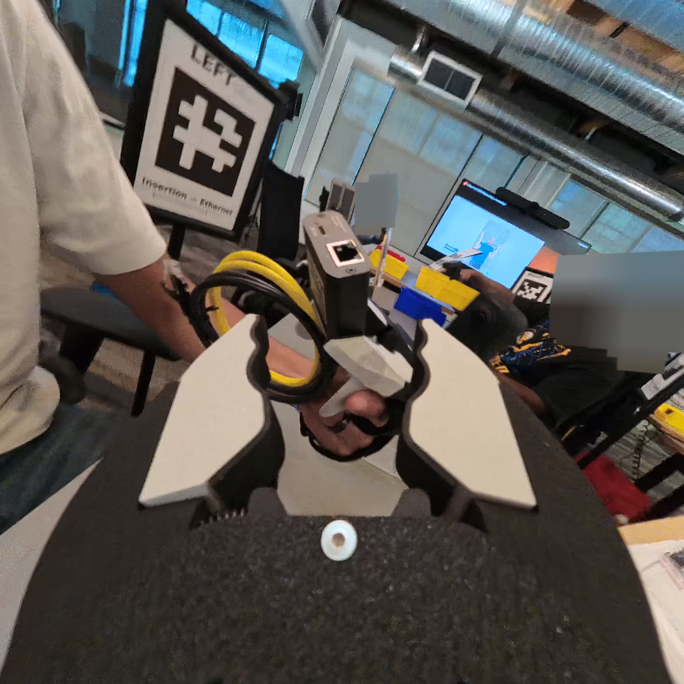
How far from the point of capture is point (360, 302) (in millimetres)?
139

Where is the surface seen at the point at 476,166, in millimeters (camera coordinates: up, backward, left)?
(2715, -4450, -2091)

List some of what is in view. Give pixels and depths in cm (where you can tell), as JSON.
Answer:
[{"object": "marker board", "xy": [199, 129], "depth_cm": 50.9}, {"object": "table", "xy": [333, 481], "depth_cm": 40.2}, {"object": "screen", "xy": [481, 244]}, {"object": "yellow cord", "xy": [267, 266]}, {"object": "switch", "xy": [341, 281], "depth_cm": 12.4}]

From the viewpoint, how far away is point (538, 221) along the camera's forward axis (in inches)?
133.46

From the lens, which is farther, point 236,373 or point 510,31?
point 510,31

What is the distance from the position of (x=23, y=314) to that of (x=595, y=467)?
2967mm

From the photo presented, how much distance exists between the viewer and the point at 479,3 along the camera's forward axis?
2327mm

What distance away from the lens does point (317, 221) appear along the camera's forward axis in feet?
0.454

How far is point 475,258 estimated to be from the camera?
363.6 cm

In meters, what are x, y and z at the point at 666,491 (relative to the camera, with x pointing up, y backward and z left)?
(-1.520, -2.918, -3.302)

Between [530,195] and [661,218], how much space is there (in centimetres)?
172.4

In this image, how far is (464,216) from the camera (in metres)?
3.521

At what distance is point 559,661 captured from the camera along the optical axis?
0.124 ft

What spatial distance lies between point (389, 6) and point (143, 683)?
5.604 metres

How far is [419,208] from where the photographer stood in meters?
4.787

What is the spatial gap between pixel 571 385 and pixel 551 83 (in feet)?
10.395

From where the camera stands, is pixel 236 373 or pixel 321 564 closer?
pixel 321 564

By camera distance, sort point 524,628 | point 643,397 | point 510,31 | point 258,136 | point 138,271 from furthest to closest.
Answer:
point 510,31
point 643,397
point 258,136
point 138,271
point 524,628
